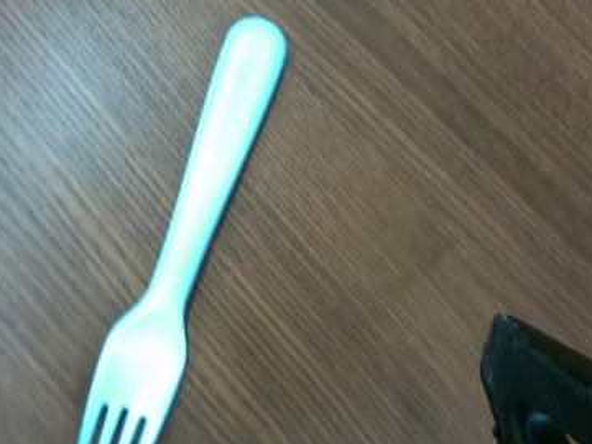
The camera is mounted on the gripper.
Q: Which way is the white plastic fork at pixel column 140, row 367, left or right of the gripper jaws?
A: left
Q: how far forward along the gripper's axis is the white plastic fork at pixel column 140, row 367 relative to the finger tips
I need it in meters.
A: 0.049 m
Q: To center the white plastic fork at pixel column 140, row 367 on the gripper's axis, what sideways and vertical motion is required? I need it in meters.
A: left by 0.028 m, down by 0.062 m
